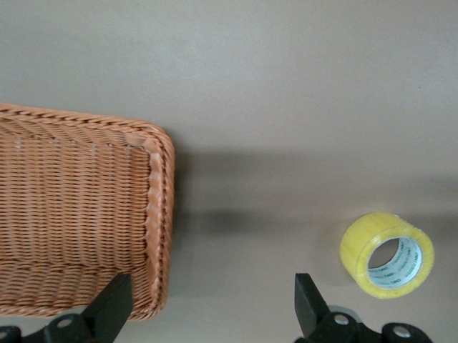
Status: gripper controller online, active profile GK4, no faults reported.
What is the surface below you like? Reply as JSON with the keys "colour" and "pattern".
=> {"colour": "grey", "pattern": "plain"}
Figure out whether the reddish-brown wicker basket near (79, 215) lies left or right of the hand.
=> left
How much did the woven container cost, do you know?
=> I can't tell its price from what I see.
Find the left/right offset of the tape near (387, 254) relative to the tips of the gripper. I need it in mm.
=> 246 to the right
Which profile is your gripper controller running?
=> It is running profile GK4.
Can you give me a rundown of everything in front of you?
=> A reddish-brown woven basket sits on the left, partly out of view, and a roll of yellow tape lies on the right. Both are on a plain grey surface. The black fingers of my gripper show along the bottom edge.
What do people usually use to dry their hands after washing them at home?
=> A towel
